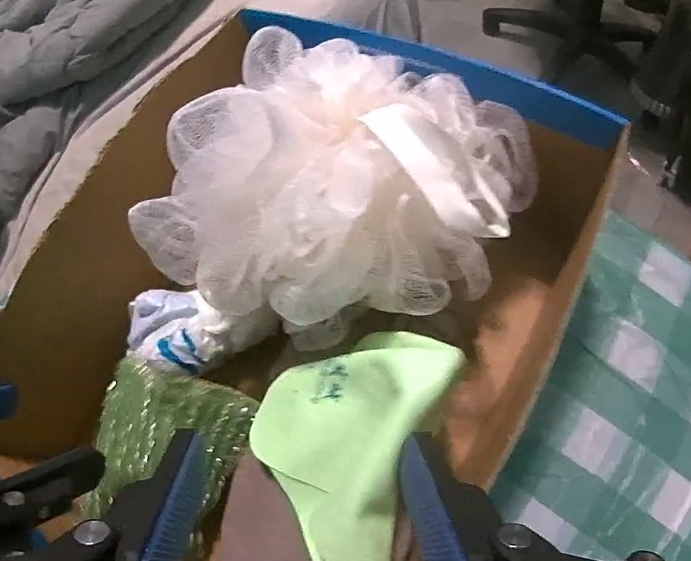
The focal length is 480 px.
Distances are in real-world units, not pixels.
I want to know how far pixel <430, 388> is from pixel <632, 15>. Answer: approx. 169.4 centimeters
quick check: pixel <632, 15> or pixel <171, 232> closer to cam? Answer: pixel <171, 232>
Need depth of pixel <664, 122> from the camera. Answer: approx. 108.5 centimeters
